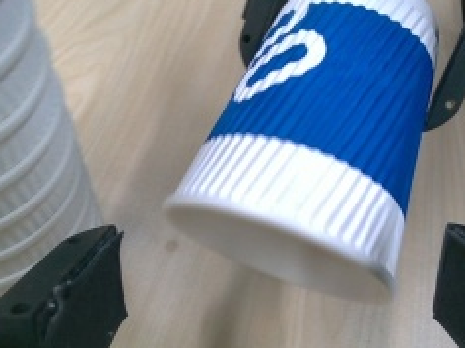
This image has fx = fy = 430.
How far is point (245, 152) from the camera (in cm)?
11.3
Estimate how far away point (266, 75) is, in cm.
12.6
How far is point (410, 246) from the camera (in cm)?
21.5
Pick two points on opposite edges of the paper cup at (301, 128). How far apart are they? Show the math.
Actual span ≈ 5.8 cm
Edges: (223, 113), (416, 150)
Span in pixels = √((416 - 223)² + (150 - 113)²) = 197 px
